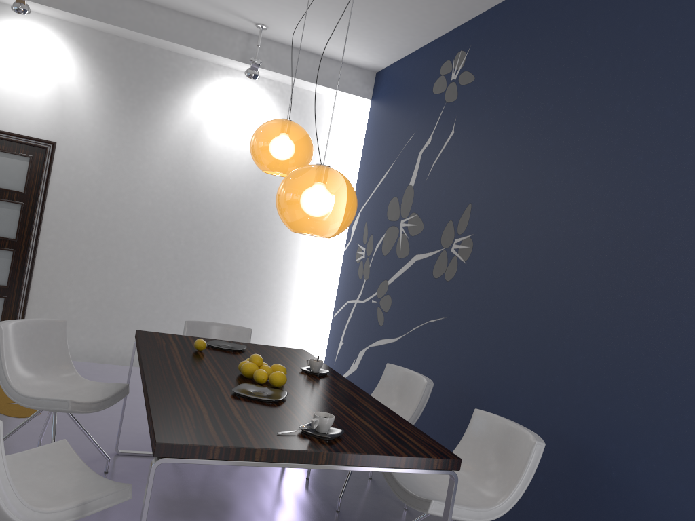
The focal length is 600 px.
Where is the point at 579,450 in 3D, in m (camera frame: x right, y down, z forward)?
(1.16, 0.95, 3.01)

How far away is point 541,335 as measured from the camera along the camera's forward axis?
11.2ft

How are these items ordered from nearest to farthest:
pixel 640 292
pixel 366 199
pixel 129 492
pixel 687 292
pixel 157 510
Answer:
pixel 129 492, pixel 687 292, pixel 640 292, pixel 157 510, pixel 366 199

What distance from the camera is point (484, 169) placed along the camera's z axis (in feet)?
13.9

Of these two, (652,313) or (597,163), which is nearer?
(652,313)

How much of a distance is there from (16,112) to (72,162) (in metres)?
0.64

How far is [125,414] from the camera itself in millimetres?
4567

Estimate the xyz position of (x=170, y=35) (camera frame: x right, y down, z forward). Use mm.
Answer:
(-1687, -2147, 5743)

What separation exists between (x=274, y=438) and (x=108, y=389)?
168 cm

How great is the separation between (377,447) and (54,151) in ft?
15.9

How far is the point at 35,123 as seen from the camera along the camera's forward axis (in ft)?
18.5

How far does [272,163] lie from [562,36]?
195 centimetres

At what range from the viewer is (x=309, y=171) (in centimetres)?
252

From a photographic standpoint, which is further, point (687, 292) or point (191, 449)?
point (687, 292)

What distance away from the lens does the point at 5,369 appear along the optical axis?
308cm

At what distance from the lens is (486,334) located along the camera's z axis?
12.8ft

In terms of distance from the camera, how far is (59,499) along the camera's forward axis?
2.05m

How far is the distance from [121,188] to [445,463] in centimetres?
476

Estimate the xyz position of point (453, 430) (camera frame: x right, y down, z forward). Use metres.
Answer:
(0.71, 1.14, 4.05)

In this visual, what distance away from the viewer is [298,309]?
21.9 ft

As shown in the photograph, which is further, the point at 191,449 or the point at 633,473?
the point at 633,473

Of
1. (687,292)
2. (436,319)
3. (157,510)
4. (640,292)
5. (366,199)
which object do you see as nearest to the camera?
(687,292)

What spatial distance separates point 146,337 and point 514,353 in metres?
2.20
